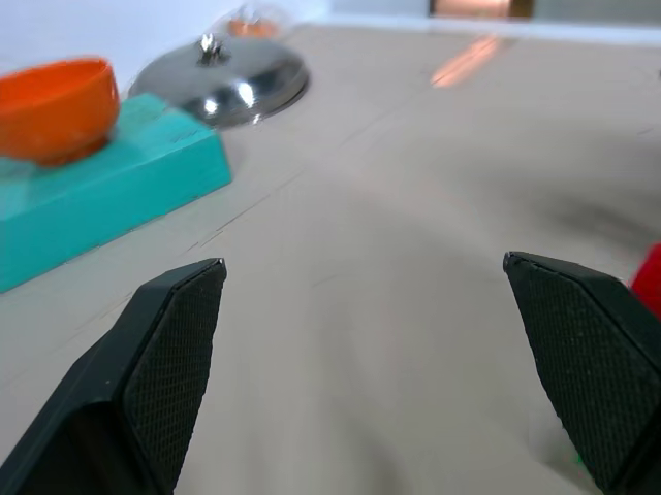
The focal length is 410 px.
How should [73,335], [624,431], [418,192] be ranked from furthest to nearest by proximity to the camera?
[418,192]
[73,335]
[624,431]

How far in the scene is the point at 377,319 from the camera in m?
0.212

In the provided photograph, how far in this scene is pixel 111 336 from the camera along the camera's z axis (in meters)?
0.065

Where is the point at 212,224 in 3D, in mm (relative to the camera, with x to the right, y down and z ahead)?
(-88, -18, 304)

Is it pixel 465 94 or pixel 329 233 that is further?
pixel 465 94

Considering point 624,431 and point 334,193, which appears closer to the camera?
point 624,431

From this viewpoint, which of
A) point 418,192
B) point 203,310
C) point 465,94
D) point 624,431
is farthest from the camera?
point 465,94

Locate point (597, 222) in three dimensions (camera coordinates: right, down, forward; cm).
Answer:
(16.2, -1.6, 24.4)

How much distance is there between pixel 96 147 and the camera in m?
0.312

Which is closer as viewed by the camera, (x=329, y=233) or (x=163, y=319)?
(x=163, y=319)

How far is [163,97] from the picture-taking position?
0.432 m

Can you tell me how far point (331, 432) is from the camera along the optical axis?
0.168 m

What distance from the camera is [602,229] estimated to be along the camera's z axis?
0.239 m

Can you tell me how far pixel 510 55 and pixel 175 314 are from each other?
533 mm

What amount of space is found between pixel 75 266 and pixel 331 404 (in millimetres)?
221

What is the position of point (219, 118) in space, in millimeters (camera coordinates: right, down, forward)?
(-113, -134, 416)

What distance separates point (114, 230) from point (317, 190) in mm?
155

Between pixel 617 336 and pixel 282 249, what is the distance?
0.219 metres

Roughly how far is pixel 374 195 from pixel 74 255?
22.2 cm

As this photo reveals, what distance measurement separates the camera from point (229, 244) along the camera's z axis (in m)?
0.280

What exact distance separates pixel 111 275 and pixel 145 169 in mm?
80

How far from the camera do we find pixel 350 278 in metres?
0.237

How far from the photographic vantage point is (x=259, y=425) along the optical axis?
0.565ft
